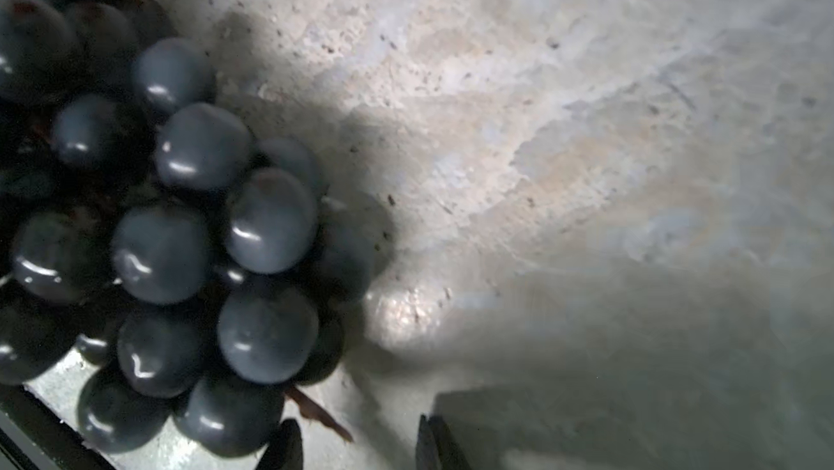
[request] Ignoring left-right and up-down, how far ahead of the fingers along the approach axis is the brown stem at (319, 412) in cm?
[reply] About 1.2 cm along the axis.
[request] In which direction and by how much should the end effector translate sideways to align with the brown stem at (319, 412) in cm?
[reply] 0.9 cm to the left, more or less.
